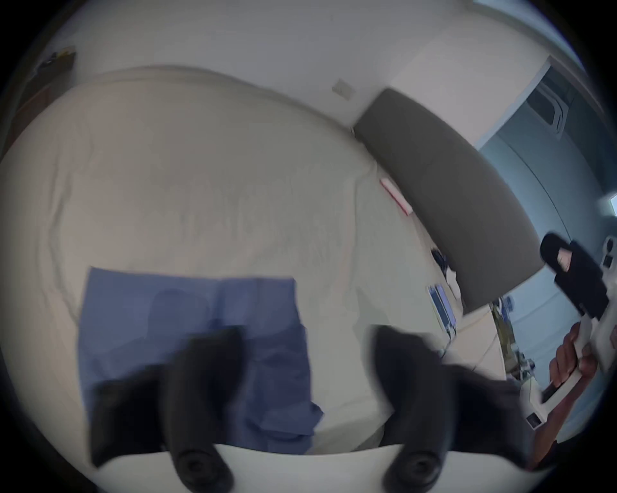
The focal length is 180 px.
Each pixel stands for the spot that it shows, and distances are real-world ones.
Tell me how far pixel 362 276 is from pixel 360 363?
0.17 meters

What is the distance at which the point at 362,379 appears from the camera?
0.765ft

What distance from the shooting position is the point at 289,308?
237mm

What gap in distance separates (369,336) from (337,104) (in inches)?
57.74

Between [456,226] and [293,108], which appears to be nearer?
[456,226]

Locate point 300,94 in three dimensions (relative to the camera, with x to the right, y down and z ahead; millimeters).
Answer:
(-55, -1050, 960)

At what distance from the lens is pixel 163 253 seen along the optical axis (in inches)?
7.22

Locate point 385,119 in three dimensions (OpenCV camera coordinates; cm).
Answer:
(53.6, -90.0, 100.1)

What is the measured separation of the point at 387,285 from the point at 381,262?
64 mm

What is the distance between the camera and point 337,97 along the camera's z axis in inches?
40.53

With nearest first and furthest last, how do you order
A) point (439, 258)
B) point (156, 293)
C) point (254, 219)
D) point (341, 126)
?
1. point (156, 293)
2. point (254, 219)
3. point (439, 258)
4. point (341, 126)

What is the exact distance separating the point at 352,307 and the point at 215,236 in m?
0.25

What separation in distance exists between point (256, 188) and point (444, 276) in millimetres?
827

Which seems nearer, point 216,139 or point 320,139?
point 216,139

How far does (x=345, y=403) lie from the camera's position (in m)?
0.20

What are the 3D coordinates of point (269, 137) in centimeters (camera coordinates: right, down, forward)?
(-11.7, -33.2, 47.9)

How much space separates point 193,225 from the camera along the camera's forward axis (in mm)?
226

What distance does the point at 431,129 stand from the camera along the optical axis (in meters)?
0.75

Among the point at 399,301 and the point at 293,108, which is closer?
the point at 399,301

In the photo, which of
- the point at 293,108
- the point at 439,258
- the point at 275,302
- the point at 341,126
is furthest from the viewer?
the point at 341,126

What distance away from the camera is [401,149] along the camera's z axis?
3.056 feet

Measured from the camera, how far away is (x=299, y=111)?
845 millimetres

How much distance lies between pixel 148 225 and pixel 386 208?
2.331 ft
